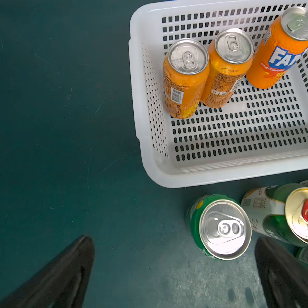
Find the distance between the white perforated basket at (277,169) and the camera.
approx. 20.3 centimetres
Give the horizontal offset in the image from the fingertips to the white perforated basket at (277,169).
12.1 centimetres to the right
